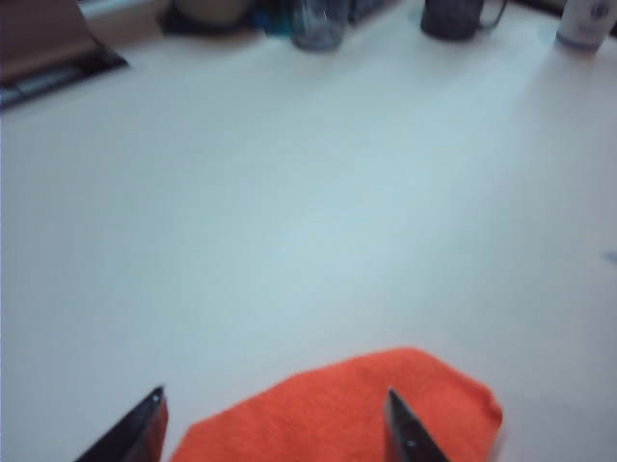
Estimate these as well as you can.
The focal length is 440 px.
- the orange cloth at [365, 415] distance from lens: 24.1 centimetres
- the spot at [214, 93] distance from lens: 46.0 centimetres
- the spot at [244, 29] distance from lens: 55.2 centimetres
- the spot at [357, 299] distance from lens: 30.8 centimetres
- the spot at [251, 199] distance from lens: 36.5 centimetres
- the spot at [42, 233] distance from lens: 33.2 centimetres
